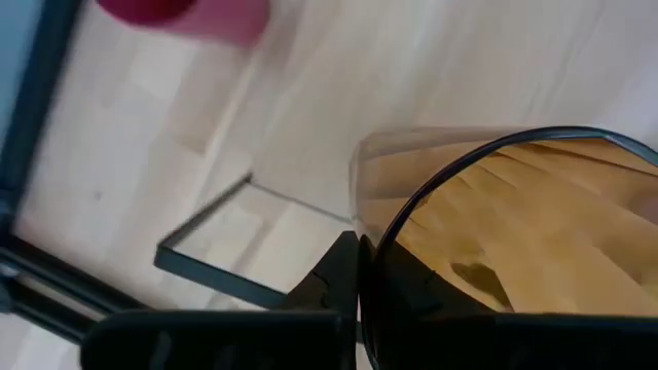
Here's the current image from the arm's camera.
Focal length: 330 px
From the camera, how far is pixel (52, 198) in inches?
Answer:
about 13.6 inches
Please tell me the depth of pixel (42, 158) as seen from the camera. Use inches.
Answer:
about 13.1 inches
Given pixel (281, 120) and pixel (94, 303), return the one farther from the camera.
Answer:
pixel (94, 303)
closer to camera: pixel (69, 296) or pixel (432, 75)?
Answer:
pixel (432, 75)
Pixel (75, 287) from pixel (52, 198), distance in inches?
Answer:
about 3.9 inches
